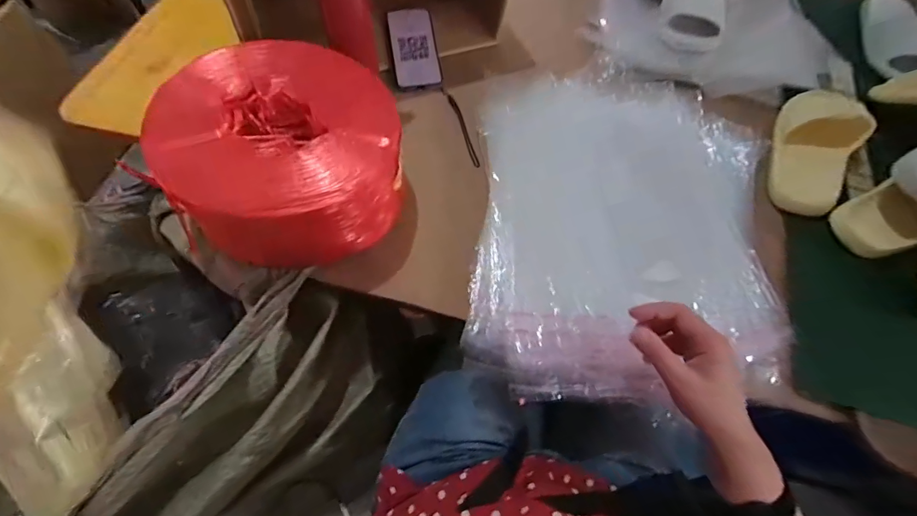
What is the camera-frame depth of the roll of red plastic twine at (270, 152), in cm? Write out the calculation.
Opposite edges: (140, 147), (401, 147)
Real size across the line of sight ≈ 33.0 cm
Apparent size = 401 - 140 = 261 px
Focal length ≈ 430 px
Depth = focal length * real size / apparent size = 430 * 33.0 / 261 = 54.4 cm
